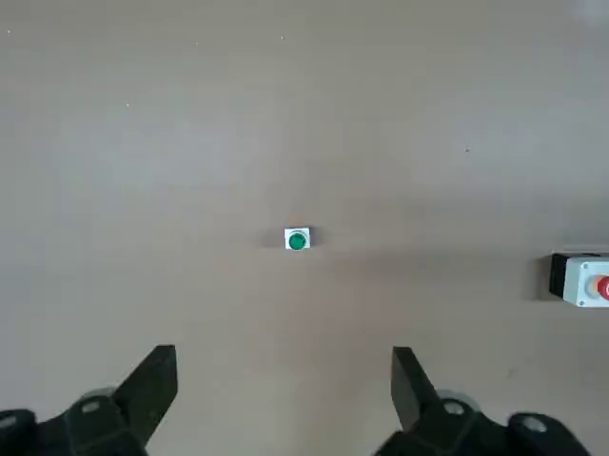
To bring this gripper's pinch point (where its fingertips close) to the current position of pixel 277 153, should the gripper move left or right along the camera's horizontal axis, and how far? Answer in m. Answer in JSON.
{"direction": "left", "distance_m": 0.037}

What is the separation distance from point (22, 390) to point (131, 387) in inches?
28.18

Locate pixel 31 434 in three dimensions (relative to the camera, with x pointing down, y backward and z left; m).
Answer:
(0.051, -0.093, 0.070)

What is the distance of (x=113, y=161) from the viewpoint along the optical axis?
1.893ft

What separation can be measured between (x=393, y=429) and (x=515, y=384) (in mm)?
225

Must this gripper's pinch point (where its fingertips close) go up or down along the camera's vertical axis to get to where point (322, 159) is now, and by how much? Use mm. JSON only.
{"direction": "up", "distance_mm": 167}

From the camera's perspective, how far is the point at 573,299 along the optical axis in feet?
1.847

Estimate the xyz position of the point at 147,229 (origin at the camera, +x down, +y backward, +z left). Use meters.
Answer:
(-0.006, -0.593, 0.255)

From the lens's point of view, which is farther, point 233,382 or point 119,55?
point 233,382

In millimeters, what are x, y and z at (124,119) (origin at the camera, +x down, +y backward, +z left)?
(-177, -568, 282)

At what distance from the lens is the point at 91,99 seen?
0.564 metres

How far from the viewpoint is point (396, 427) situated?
0.644 m

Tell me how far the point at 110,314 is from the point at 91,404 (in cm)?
58.9

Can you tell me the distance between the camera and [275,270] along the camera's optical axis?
1.980 ft

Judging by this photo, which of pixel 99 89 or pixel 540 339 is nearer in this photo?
pixel 99 89

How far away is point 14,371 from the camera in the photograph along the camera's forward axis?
2.054ft

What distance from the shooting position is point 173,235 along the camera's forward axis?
594mm

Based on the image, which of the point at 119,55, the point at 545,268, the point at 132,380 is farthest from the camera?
the point at 545,268

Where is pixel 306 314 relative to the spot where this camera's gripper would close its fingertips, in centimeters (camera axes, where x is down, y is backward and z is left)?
(8.5, -45.8, -0.9)

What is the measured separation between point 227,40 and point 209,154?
17.3 centimetres

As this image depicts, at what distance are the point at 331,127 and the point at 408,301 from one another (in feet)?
1.015

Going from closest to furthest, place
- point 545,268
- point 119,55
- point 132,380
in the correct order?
point 132,380, point 119,55, point 545,268

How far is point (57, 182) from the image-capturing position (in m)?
0.581

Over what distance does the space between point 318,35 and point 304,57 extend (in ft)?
0.125

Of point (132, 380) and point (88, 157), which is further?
point (88, 157)

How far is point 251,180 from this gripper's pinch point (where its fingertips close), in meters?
0.454

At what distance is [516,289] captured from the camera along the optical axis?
0.611 metres
